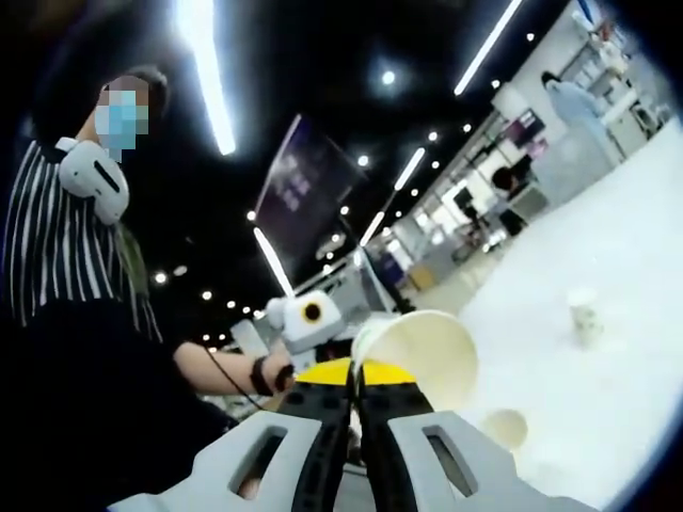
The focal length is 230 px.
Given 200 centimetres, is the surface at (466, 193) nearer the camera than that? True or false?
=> False.
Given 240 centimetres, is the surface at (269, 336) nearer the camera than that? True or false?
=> False.
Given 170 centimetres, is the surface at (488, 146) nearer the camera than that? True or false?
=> False.
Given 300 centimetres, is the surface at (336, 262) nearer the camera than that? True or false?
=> False.
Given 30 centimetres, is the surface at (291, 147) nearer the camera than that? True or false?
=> False.
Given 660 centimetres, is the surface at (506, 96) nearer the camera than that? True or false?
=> True.
